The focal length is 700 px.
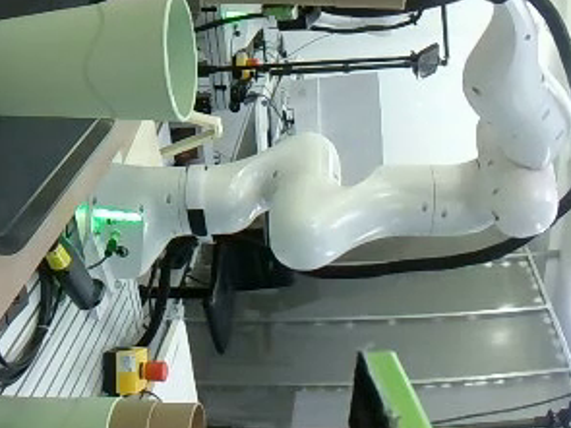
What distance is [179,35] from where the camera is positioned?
0.459m

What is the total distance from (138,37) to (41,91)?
0.254 feet

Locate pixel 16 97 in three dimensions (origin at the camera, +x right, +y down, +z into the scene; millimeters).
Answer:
(-173, -74, 427)

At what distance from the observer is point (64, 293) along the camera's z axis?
989 mm

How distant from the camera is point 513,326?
4175mm

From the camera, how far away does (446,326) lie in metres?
4.157

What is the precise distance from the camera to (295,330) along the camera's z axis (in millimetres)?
4138

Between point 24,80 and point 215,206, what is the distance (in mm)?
590

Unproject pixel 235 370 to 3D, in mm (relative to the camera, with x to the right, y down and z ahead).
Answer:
(-264, 881, 3877)

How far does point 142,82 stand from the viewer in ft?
1.316

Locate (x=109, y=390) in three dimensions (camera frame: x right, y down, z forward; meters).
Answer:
(-0.282, 0.296, 1.115)

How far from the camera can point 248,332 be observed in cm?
412.6

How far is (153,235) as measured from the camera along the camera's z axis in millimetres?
1017

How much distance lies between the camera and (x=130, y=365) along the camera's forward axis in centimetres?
108.7

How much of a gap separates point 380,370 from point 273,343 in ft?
13.053
